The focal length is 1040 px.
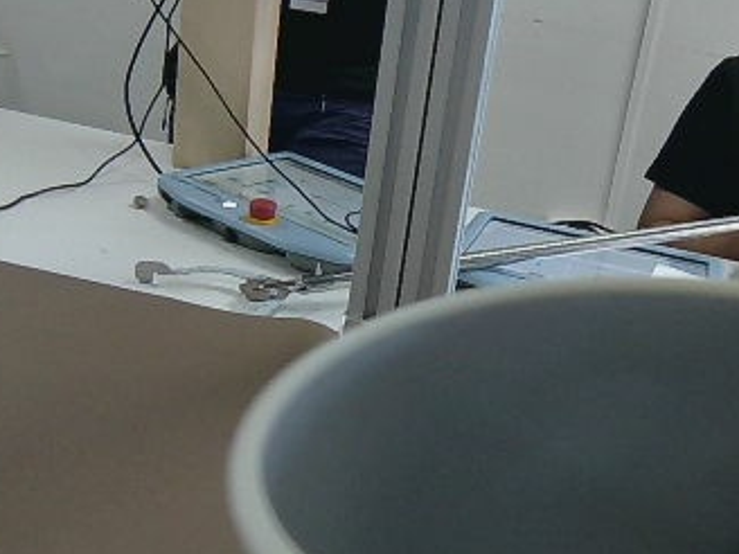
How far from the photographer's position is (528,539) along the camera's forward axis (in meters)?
0.140

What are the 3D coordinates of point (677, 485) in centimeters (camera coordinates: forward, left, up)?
(13.7, -4.1, -2.8)

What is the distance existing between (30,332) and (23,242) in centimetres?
43.8

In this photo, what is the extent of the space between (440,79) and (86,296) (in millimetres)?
284

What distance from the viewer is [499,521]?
138mm

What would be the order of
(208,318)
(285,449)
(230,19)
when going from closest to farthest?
(285,449) → (208,318) → (230,19)

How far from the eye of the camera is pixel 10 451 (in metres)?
0.538

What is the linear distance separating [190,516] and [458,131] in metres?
0.257

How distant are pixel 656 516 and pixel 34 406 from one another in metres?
0.490

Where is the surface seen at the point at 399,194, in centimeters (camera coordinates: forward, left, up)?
(62.1, -1.8, 4.9)

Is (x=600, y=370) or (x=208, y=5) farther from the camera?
(x=208, y=5)

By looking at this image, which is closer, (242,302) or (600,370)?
(600,370)

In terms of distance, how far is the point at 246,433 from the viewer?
114 mm

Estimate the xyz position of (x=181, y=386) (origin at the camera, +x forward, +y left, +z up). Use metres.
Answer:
(0.615, 0.106, -0.062)

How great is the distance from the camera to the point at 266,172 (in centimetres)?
127.3

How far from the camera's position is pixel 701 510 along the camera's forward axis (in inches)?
5.37

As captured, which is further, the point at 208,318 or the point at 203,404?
the point at 208,318

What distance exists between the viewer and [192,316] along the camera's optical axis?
0.703m

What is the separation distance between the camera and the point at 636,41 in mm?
2350

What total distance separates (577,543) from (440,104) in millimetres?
477

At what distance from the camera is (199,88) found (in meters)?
1.305

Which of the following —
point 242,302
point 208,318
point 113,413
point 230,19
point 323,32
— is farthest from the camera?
point 323,32

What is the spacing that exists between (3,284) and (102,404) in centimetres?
17.0
